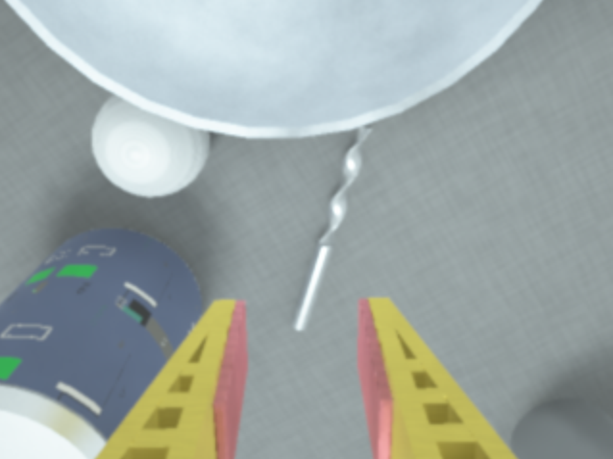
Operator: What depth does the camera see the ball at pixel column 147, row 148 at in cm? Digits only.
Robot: 18.6
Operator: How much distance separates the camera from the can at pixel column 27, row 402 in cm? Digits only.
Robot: 14.7
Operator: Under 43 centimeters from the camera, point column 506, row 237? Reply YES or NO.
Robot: YES
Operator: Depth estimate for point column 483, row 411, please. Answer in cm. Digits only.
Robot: 28.1
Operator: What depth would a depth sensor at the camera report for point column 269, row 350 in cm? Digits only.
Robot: 26.9
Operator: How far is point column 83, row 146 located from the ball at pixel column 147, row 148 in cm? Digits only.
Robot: 5.9
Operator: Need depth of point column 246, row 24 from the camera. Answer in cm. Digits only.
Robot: 19.6
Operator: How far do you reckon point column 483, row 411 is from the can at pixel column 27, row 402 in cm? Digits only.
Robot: 21.3
